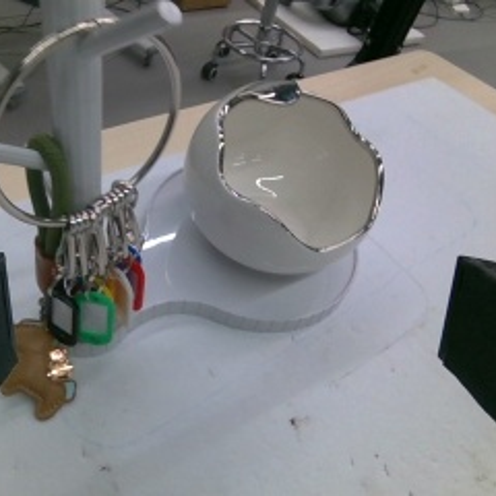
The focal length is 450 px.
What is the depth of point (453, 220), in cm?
41.4
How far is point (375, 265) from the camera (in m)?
0.364
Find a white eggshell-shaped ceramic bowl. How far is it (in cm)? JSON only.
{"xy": [284, 168], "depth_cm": 34.6}
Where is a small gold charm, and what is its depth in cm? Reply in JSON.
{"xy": [40, 377], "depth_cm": 25.7}
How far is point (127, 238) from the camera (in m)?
0.229
